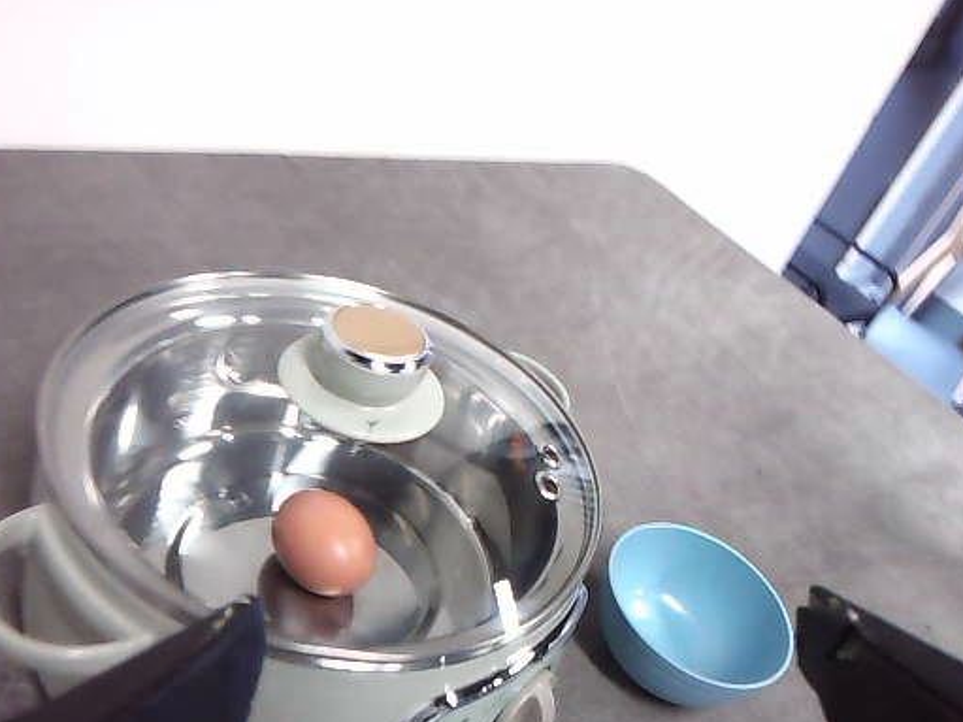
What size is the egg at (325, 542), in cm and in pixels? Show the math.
Real span ≈ 5.6 cm
Endpoints: (284, 501), (365, 583)
Span in pixels = sqrt((365 - 284)^2 + (583 - 501)^2) = 115 px
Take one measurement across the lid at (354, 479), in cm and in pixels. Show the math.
Real span ≈ 23.4 cm
Endpoints: (44, 378), (591, 556)
Span in pixels = sqrt((591 - 44)^2 + (556 - 378)^2) = 575 px
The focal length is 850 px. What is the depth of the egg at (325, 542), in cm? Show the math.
Distance = focal length * real span / span in pixels = 850 * 5.6 / 115 = 41.4 cm
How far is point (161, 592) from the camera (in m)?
0.29
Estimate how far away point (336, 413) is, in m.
0.34
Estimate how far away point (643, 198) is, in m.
1.11
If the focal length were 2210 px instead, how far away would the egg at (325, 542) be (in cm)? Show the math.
Distance = focal length * real span / span in pixels = 2210 * 5.6 / 115 = 107.6 cm
